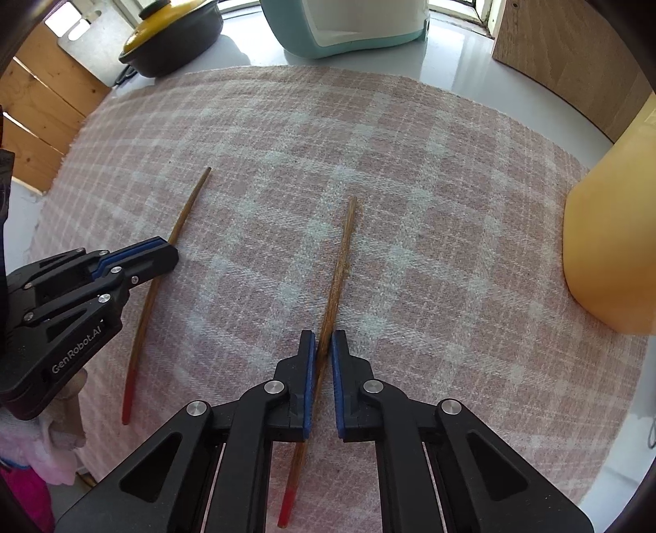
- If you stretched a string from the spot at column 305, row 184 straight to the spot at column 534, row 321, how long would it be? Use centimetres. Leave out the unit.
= 16.3
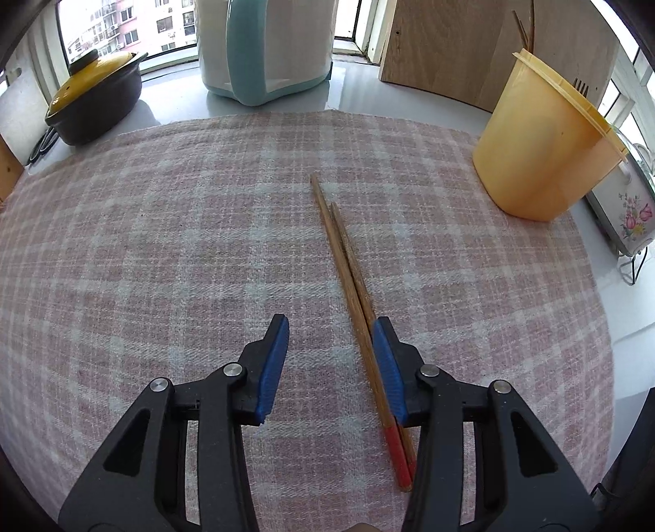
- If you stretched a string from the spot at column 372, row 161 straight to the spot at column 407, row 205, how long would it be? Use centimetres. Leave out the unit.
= 5.1
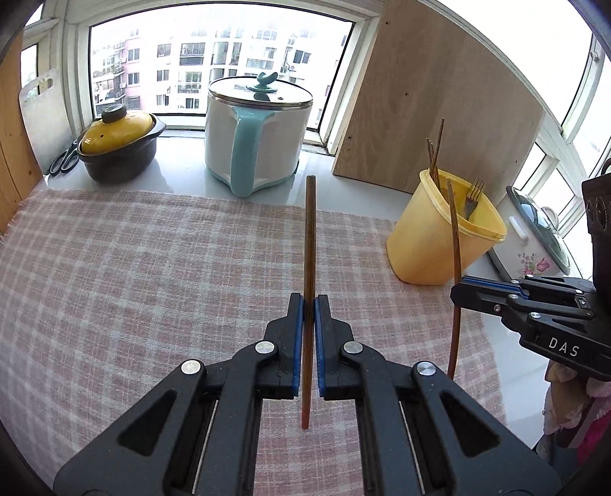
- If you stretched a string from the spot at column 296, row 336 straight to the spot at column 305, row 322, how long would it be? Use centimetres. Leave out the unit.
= 3.2
